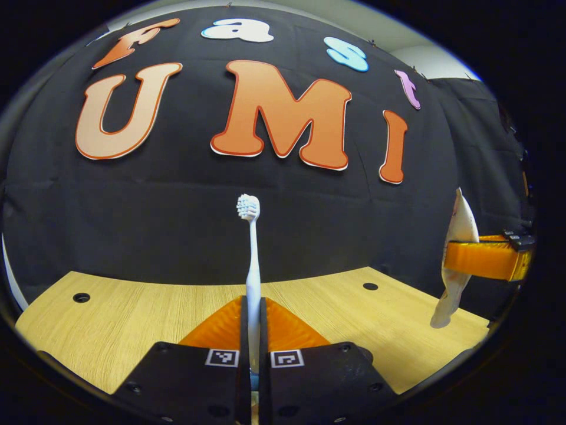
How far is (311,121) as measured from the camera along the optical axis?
45.5 cm

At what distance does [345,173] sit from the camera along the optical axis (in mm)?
543

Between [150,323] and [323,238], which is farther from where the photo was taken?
[323,238]

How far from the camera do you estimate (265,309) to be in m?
0.115

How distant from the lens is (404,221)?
0.756m

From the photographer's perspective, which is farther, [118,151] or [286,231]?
[286,231]

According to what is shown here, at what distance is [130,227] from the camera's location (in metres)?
0.350

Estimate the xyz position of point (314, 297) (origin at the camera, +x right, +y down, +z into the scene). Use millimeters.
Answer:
(99, 276, 490)

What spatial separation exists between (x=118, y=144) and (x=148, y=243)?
0.293 m

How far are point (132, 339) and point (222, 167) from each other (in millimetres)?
476

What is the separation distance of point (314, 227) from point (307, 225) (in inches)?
1.04

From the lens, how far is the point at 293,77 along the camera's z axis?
40.4 centimetres

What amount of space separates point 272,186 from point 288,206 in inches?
2.99

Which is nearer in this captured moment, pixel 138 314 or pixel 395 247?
pixel 138 314

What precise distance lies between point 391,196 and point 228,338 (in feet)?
2.516

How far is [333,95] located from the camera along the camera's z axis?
1.510 ft

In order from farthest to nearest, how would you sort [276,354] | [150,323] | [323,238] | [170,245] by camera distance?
1. [323,238]
2. [170,245]
3. [150,323]
4. [276,354]

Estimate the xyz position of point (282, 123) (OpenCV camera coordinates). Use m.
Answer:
(0.006, -0.252, 0.426)

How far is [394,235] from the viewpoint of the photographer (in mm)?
750

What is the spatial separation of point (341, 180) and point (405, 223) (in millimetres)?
497

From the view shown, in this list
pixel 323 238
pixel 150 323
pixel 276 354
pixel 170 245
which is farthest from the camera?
pixel 323 238

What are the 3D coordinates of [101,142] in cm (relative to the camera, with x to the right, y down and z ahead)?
(-42.2, -20.1, 26.1)

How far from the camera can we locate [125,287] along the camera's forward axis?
0.349 metres
